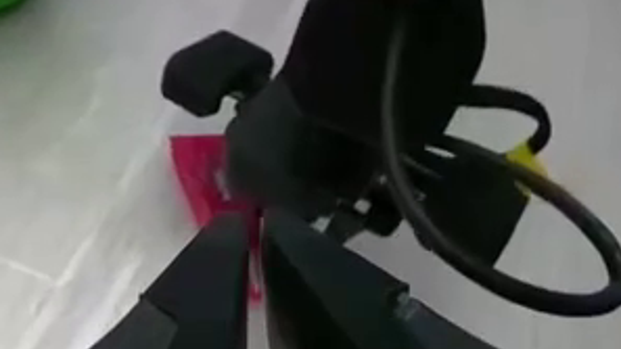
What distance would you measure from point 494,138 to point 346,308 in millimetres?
431

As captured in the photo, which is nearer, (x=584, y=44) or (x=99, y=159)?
(x=99, y=159)

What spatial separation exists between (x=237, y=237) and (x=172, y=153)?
1.083ft

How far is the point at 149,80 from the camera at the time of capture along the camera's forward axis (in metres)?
0.445

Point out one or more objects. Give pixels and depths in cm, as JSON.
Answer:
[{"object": "red packet", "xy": [197, 176], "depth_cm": 40.7}]

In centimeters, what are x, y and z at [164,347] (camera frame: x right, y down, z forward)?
(-1.4, 1.6, 6.3)

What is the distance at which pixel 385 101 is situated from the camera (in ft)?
0.740

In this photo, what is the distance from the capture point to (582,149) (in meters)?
0.499

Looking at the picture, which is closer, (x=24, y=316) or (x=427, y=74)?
(x=427, y=74)

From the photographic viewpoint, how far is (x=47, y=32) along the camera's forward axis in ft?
1.459

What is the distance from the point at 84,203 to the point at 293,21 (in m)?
0.212

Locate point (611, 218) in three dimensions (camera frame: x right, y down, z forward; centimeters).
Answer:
(18.8, 2.7, 47.4)

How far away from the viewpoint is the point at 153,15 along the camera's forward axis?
1.558 feet

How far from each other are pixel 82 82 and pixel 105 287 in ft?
0.476

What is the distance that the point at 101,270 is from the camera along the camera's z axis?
0.369 meters

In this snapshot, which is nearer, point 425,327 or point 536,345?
point 425,327

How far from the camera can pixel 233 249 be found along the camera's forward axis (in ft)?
0.290

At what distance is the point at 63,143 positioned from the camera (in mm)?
405
